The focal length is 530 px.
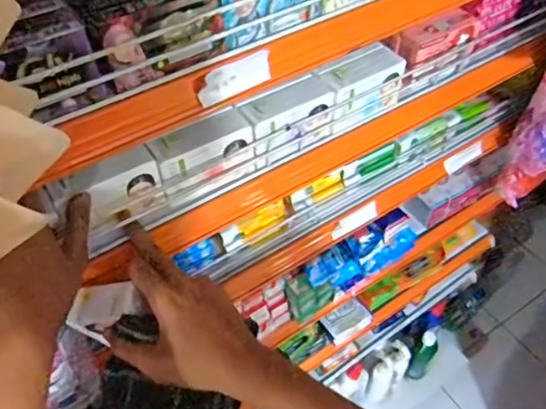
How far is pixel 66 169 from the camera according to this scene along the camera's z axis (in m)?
0.458

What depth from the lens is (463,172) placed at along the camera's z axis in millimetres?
904

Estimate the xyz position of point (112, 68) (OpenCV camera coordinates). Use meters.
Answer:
(-0.111, -0.094, 0.367)

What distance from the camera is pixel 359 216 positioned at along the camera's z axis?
70.8 centimetres

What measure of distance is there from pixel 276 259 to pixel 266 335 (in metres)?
0.162

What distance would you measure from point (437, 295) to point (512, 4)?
74.7 cm

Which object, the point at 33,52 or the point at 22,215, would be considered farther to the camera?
the point at 33,52

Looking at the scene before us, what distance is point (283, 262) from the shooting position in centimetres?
69.7

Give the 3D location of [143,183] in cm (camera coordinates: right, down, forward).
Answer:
(-11.7, -1.9, 48.0)

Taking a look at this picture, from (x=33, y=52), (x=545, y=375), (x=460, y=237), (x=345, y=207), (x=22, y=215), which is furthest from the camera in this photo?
(x=545, y=375)

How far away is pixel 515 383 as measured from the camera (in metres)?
1.564

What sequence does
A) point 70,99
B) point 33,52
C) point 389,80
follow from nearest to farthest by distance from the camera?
point 33,52
point 70,99
point 389,80

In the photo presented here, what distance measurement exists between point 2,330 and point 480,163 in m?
0.799

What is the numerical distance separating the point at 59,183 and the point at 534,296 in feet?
4.961

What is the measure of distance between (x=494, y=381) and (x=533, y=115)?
113.0cm

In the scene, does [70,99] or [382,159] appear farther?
[382,159]

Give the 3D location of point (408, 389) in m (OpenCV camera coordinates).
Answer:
(0.381, 0.519, 1.492)

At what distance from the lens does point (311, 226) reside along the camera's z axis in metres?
0.686

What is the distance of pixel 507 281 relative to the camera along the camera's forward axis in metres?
1.598

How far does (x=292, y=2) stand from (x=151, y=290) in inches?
10.08

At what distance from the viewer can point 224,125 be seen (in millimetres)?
495

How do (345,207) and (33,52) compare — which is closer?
(33,52)

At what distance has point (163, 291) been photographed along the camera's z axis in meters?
0.430
